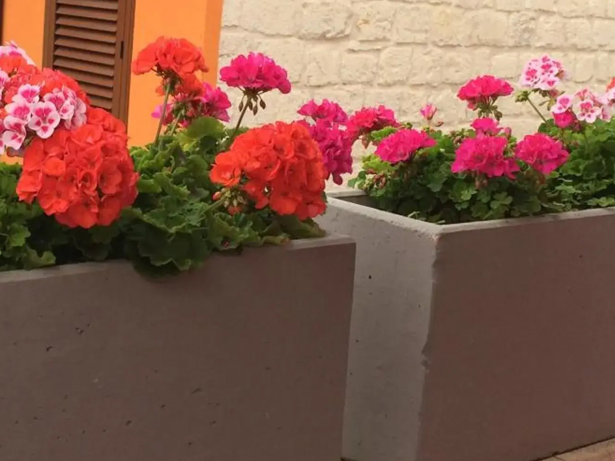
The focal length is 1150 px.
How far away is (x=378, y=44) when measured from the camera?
6206mm

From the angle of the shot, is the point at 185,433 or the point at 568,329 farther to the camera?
the point at 568,329

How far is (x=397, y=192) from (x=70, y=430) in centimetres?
102

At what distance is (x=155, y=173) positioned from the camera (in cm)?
179

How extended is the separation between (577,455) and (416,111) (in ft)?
13.7

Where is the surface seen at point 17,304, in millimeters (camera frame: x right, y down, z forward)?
(-385, 99, 1507)

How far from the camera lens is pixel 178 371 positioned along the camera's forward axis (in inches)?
67.5

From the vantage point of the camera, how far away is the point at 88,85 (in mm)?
6643

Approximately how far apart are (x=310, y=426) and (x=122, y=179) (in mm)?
605

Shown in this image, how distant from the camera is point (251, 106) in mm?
2195

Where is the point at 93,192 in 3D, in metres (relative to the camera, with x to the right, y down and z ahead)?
(-0.29, -0.05, 1.52)

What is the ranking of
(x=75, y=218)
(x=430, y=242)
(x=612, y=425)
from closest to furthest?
(x=75, y=218) < (x=430, y=242) < (x=612, y=425)

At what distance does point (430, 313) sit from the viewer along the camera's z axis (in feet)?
6.98

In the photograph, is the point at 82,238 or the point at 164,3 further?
the point at 164,3

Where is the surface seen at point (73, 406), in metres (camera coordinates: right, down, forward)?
(-0.33, 0.24, 1.60)

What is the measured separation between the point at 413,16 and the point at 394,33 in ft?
0.59

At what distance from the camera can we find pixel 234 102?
5.63 meters

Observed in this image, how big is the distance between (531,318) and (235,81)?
0.75m

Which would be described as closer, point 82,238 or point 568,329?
point 82,238

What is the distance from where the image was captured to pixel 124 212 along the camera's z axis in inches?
64.8

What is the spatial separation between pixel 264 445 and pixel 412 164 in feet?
2.47

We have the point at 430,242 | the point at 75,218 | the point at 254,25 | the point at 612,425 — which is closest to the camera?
the point at 75,218

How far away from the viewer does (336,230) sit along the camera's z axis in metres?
2.26
